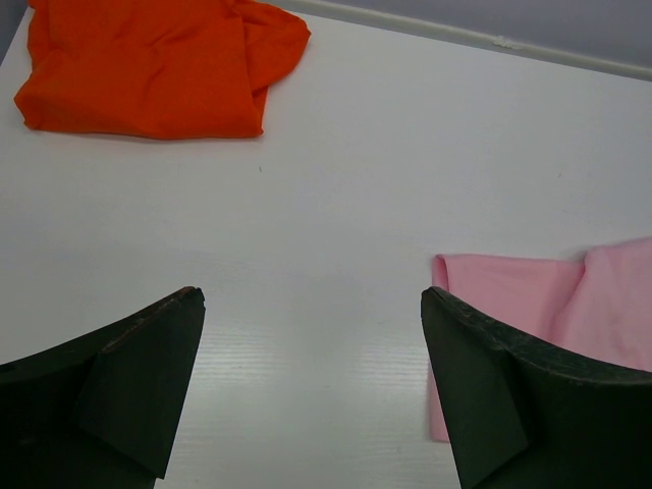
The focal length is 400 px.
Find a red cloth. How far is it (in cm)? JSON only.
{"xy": [153, 68], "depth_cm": 40.6}
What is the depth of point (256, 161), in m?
0.420
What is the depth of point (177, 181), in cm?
39.7
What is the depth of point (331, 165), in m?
0.434
